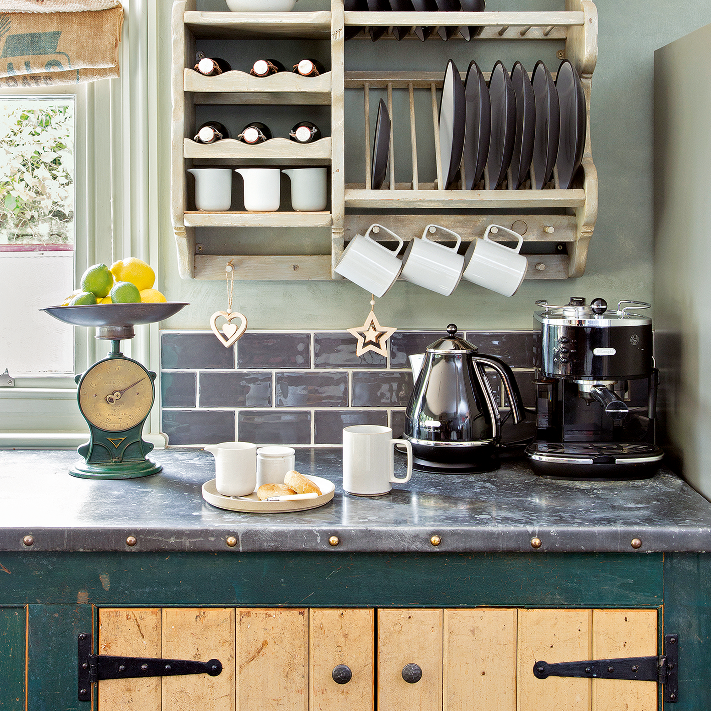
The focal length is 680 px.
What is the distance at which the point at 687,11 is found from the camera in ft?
5.67

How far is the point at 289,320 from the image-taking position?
180 centimetres

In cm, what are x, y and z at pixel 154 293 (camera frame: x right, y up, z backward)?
(-46, 14, -156)

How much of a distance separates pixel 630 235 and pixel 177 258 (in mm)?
1176

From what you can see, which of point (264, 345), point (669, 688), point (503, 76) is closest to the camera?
point (669, 688)

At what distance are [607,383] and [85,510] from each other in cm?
112

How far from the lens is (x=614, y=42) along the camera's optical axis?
1.73 meters

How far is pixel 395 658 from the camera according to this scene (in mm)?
1169

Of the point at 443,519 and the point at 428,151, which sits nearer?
the point at 443,519

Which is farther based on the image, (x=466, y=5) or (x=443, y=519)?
(x=466, y=5)

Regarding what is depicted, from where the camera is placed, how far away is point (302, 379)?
1783 mm

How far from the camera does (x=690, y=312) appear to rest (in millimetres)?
1486

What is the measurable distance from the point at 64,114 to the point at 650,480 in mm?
1726

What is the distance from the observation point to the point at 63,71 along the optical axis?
1.76 metres

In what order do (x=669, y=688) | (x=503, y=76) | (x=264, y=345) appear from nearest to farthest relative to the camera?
(x=669, y=688) < (x=503, y=76) < (x=264, y=345)

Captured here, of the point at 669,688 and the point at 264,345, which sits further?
the point at 264,345

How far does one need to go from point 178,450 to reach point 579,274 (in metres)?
1.11

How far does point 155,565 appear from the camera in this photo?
118cm

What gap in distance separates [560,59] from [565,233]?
461 millimetres

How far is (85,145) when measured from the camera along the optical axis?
182 cm

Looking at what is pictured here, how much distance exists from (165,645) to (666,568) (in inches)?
34.4

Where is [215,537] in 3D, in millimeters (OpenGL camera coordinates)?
(-238, -310, -1165)

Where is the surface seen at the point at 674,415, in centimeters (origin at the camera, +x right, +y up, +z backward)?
(74, -14, -158)
